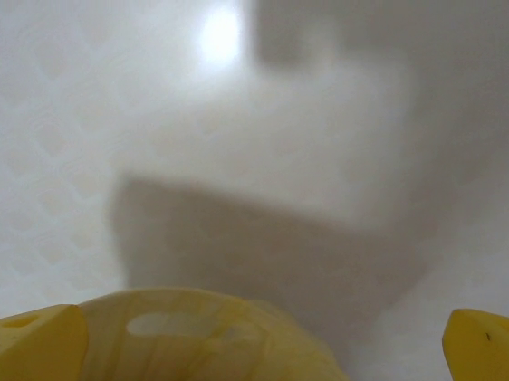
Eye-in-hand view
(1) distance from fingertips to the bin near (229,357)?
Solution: Roughly 8.8 inches.
